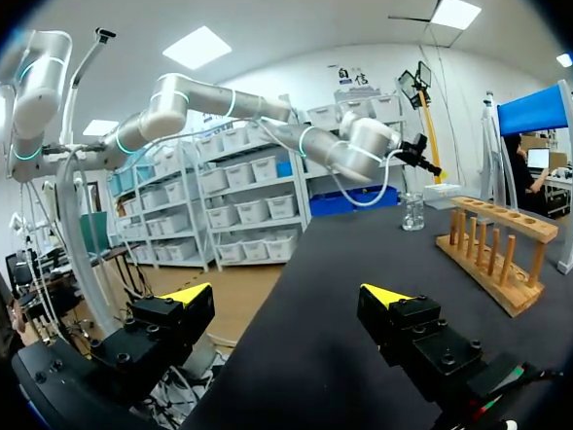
Prompt: Quick sanity check: point (214, 197) more than 2 metres out from the camera? (Y/N)
Response: Y

Prompt: Is point (256, 333) out past 0.1 metres from the camera? (Y/N)
Response: Y

Prompt: Camera distance of point (454, 132)? [metres] Roughly is fine. Leave out the unit.
Response: 1.8

Prompt: Does point (144, 168) appear closer to the camera than point (321, 275) in this picture? (Y/N)
Response: N

Prompt: Give me the depth of point (269, 194). [metres] Roughly is fine. Leave out the unit.
Response: 2.5

Prompt: Camera-to-point (328, 196) range? [metres] Roughly is fine. Leave out the unit.
Response: 2.3

Prompt: I want to know how far point (214, 197) is from point (144, 168). [metres] Roughly is fine. Leave out the unit.
Response: 1.5

